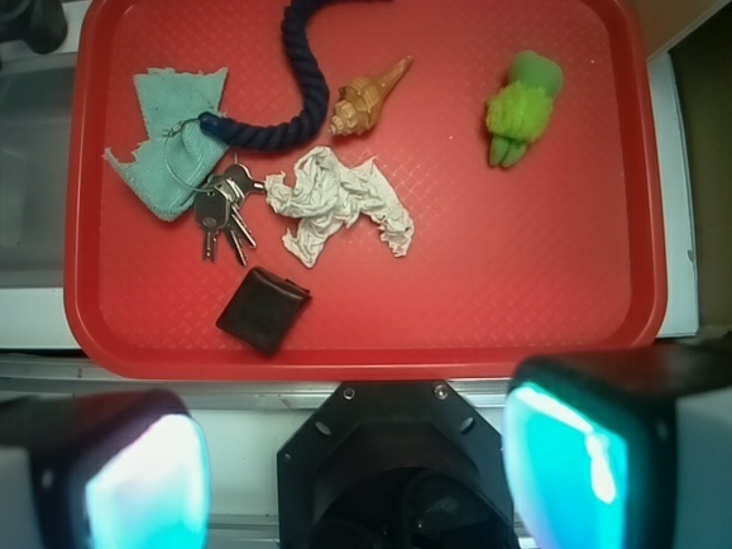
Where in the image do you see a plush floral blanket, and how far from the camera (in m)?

I'd need a view that shows the plush floral blanket, and this one doesn't.

